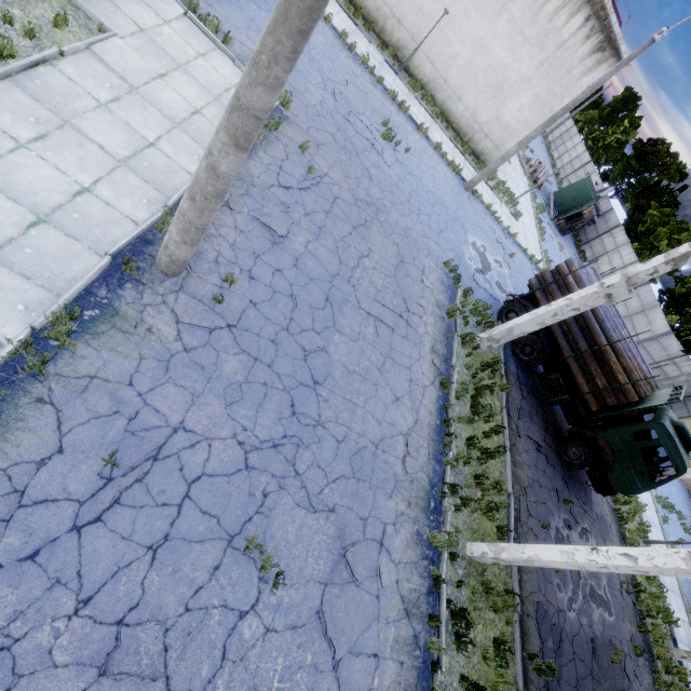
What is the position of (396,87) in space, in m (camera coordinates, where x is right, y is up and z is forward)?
(2.74, 13.75, 18.45)

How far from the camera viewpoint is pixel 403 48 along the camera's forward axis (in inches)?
774

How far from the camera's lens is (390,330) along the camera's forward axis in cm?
1012

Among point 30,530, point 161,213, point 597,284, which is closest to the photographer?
point 30,530

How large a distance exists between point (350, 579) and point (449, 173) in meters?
19.2

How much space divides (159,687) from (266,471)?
2.92m

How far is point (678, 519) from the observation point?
2141 centimetres

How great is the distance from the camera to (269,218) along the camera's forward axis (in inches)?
340

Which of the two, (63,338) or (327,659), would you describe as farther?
(327,659)

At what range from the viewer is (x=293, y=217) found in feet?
30.5

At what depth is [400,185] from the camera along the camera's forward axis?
46.7 feet

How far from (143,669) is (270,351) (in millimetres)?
4985

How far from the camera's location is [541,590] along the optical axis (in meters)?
10.0

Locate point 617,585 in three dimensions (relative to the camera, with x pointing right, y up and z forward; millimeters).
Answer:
(10297, -9110, 13102)

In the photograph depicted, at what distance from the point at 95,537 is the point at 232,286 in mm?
4712

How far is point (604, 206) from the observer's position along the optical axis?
35.8 meters

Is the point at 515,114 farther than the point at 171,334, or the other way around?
the point at 515,114

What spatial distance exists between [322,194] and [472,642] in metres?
11.7

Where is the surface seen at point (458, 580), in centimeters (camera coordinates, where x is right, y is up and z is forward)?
(265, -551, 811)

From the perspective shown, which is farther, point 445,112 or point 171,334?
point 445,112

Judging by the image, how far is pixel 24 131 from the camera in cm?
580

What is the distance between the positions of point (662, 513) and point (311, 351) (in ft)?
80.3

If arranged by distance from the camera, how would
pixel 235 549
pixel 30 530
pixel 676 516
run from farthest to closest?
pixel 676 516 → pixel 235 549 → pixel 30 530
